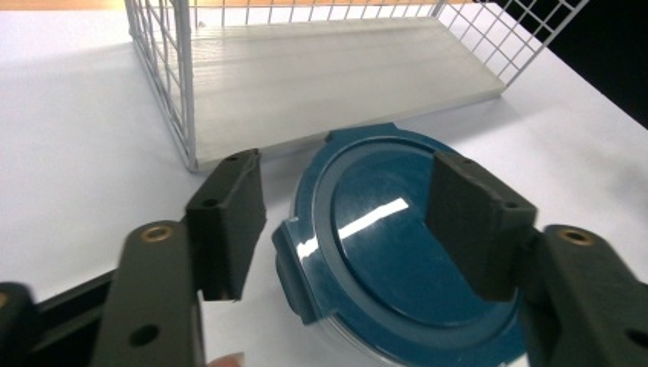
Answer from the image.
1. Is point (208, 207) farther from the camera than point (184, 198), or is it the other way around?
Point (184, 198).
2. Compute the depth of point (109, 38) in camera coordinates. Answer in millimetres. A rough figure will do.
289 millimeters.
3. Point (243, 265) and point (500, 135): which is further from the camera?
Point (500, 135).
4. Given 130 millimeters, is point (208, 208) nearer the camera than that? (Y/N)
Y.
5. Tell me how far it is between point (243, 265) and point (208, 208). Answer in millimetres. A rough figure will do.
22 millimeters.
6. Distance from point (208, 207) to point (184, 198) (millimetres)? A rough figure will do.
165 millimeters.
